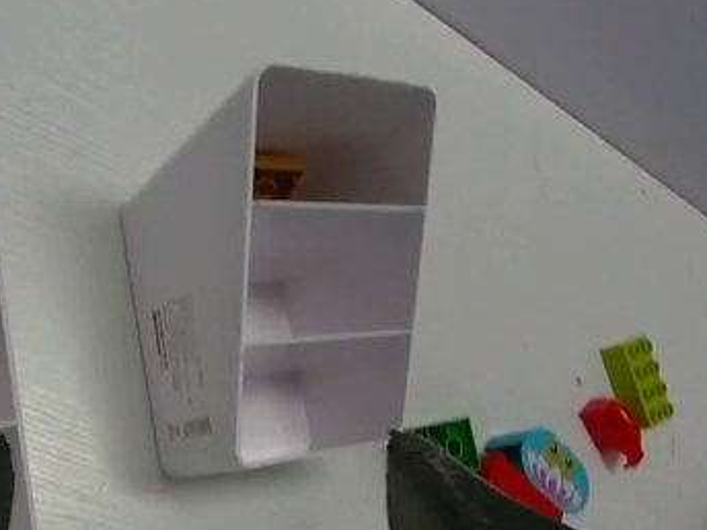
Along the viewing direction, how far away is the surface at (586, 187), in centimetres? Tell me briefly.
About 66.9cm.
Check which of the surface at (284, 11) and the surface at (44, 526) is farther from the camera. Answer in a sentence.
It would be the surface at (284, 11).
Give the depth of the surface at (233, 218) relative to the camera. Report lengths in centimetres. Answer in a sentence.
It's 31.5cm away.
